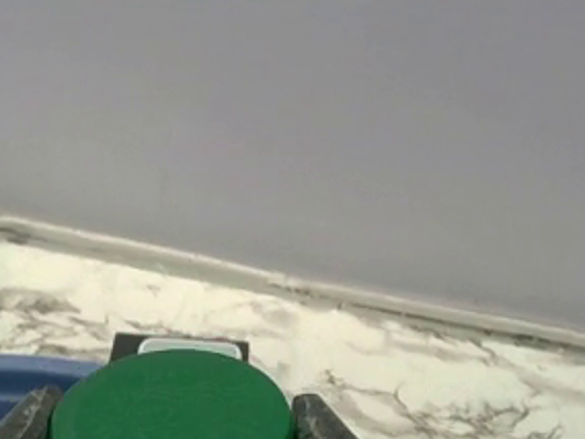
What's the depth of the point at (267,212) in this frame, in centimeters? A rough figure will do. 70
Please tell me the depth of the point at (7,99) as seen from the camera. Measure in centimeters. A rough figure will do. 70
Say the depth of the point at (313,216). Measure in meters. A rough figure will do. 0.69
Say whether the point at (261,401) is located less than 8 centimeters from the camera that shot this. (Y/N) N.
